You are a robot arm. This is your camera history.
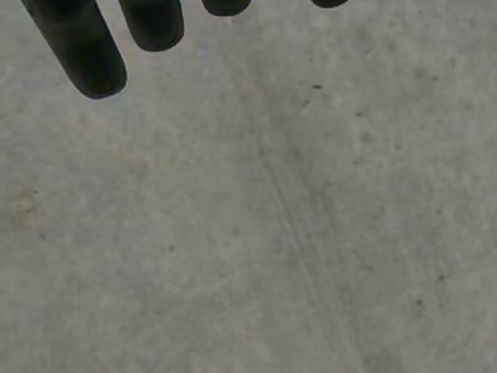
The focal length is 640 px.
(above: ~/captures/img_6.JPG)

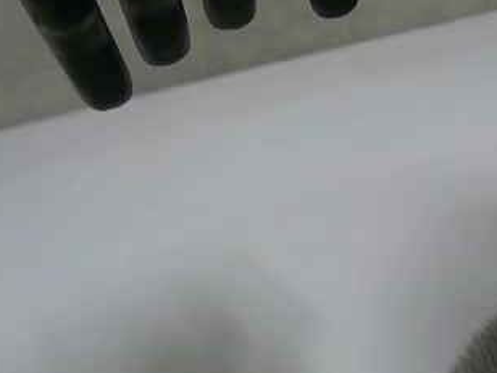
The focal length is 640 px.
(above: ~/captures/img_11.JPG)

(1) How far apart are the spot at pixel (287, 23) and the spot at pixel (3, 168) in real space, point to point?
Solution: 0.329 meters
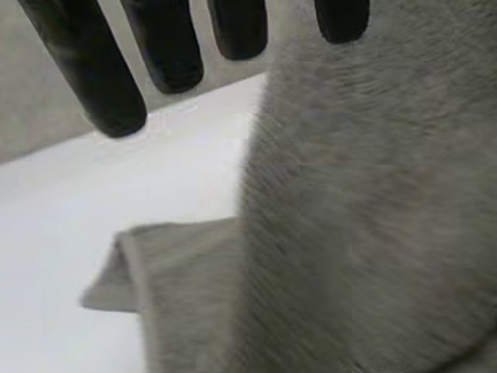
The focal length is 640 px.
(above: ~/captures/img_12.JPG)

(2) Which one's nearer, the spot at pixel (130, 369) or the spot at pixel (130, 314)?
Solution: The spot at pixel (130, 369)
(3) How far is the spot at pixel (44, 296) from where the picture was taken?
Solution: 0.409 meters
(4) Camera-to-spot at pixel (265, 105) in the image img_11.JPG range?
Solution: 0.603 meters
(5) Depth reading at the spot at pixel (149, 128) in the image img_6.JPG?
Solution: 0.686 meters
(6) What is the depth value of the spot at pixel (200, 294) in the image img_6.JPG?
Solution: 0.675 meters
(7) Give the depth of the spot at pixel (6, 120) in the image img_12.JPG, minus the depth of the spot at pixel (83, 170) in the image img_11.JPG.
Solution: 0.214 meters
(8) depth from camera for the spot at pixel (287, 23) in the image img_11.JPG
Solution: 0.712 meters
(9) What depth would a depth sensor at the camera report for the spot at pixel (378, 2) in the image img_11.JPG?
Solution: 0.746 meters
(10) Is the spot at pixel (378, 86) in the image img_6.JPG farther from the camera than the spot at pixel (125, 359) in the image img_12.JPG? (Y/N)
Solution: Y
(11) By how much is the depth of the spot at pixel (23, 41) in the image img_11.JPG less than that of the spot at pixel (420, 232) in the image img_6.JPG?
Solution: 0.097 meters
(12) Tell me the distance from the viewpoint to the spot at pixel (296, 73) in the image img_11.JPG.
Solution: 0.671 meters
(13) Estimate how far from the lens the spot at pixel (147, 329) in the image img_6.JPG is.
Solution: 0.663 meters
